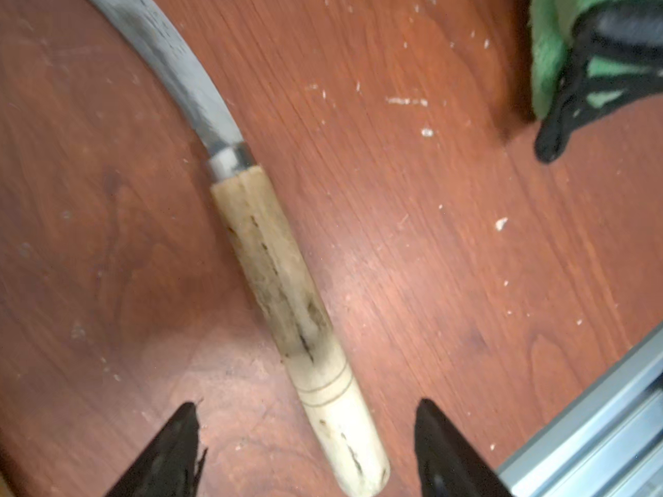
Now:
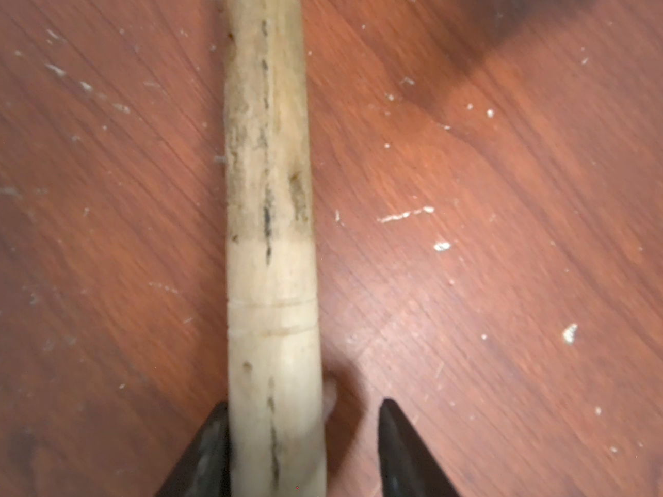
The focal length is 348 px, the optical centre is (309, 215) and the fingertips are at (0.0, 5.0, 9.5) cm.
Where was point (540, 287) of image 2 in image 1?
[489, 184]
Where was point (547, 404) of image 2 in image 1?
[472, 267]
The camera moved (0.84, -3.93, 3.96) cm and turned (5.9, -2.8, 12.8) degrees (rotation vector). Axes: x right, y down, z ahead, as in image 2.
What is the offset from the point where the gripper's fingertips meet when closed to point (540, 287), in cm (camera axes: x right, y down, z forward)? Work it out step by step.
Same point in image 1: (489, 184)
Lens distortion: small
Corrected for the turn = (489, 184) rotated by (-5.9, 2.8, -12.8) degrees = (501, 178)
Parallax in y = 178 - 287 = -109 px
Pixels from centre = 178 - 215 = -37 px
Depth = (focal length × move down - pixels from centre × move ahead) / parallax = (348 × (-3.93) - (-37) × 3.96) / (-109) = (-1367.64 - (-146.52)) / (-109) = -1221.12 / (-109) = 11.2 cm
Right of the camera = (x - centre x) × depth / focal length = (540 - 309) × 11.2 / 348 = 7.4 cm
Down from the camera = (y - centre y) × depth / focal length = (287 - 215) × 11.2 / 348 = 2.3 cm
From the fingertips = (right, down, depth) - fingertips = (7.4, 2.3, 11.2) - (0.0, 5.0, 9.5) = (7.4, -2.7, 1.7) cm
Would closing now pinch that exact spot? no
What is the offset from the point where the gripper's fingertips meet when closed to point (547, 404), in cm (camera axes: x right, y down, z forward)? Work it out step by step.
Same point in image 1: (472, 267)
Lens distortion: small
Corrected for the turn = (472, 267) rotated by (-5.9, 2.8, -12.8) degrees = (508, 265)
Parallax in y = 265 - 404 = -139 px
Pixels from centre = 265 - 215 = 50 px
Depth = (focal length × move down - pixels from centre × move ahead) / parallax = (348 × (-3.93) - 50 × 3.96) / (-139) = (-1367.64 - 198) / (-139) = -1565.64 / (-139) = 11.3 cm
Right of the camera ≈ 7.8 cm
Down from the camera ≈ 5.7 cm
From the fingertips = (right, down, depth) - fingertips = (7.8, 5.7, 11.3) - (0.0, 5.0, 9.5) = (7.8, 0.7, 1.8) cm
Would closing now pinch that exact spot? no
